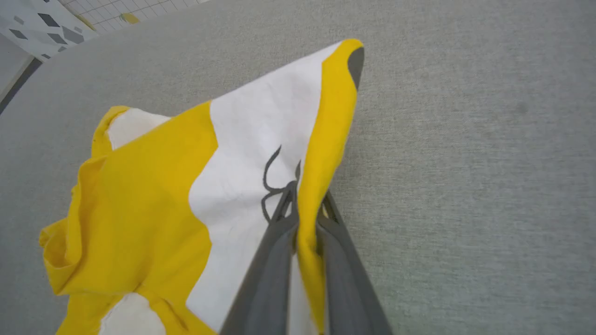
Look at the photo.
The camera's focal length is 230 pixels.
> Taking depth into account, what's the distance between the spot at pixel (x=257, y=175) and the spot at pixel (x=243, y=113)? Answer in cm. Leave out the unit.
3.7
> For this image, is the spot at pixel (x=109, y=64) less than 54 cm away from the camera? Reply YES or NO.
YES.
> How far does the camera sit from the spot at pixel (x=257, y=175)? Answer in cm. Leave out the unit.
12.7
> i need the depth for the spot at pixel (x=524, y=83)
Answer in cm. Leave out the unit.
14.4
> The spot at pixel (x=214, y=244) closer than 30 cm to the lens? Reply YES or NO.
YES.
